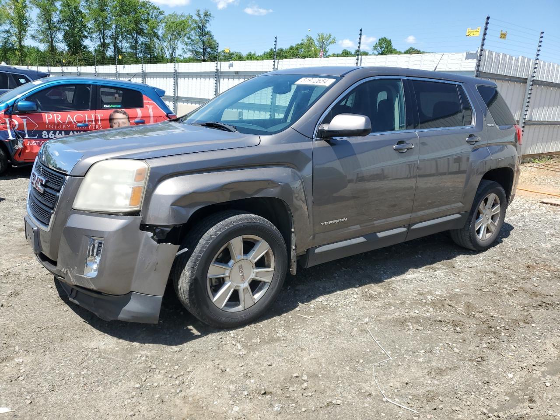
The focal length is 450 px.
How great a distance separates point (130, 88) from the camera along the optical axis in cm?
808

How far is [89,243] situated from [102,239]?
0.10 m

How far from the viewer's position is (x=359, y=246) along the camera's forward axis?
3.85 m

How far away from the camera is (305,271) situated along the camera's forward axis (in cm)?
433

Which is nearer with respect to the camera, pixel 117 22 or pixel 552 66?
pixel 552 66

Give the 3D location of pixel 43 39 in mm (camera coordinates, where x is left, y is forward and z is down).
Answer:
(34347, 65188, -24769)

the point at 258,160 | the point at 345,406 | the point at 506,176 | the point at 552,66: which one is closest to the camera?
the point at 345,406

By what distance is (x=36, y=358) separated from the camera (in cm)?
275

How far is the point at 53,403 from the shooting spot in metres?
2.38

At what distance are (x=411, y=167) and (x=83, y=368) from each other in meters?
2.97

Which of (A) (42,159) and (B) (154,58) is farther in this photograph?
(B) (154,58)

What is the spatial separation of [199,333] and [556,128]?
1413 cm

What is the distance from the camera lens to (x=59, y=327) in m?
3.10

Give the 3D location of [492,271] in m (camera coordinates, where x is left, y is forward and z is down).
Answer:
(-2.21, 4.67, 0.64)

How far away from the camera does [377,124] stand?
12.6ft

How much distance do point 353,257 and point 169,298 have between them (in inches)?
80.4

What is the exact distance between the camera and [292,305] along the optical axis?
11.9ft

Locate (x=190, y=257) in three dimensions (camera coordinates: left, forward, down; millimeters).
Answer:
(575, 2875, 301)

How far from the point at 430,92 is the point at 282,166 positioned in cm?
197

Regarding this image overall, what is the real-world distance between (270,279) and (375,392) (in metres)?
1.06

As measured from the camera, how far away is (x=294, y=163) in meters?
3.25

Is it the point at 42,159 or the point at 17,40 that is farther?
the point at 17,40

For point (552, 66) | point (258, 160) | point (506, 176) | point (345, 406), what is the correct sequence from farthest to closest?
1. point (552, 66)
2. point (506, 176)
3. point (258, 160)
4. point (345, 406)
